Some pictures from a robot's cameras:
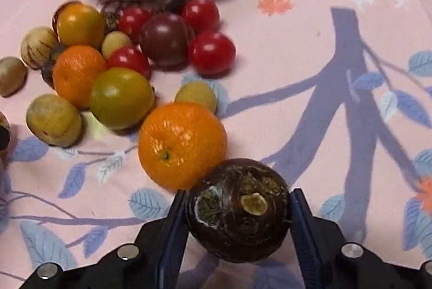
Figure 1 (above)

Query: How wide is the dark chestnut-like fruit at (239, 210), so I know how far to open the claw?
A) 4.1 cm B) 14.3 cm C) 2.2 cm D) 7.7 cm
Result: A) 4.1 cm
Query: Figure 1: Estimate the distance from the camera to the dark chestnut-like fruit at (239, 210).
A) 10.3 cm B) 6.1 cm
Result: A) 10.3 cm
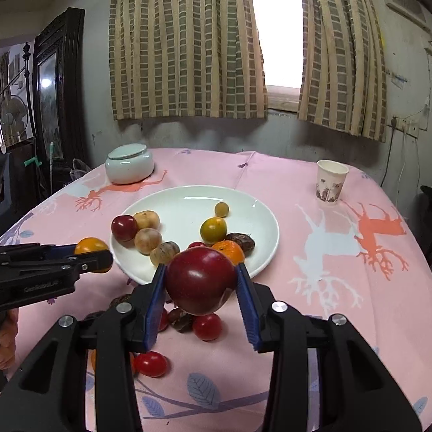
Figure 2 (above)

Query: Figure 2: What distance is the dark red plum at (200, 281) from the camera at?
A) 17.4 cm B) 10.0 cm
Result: B) 10.0 cm
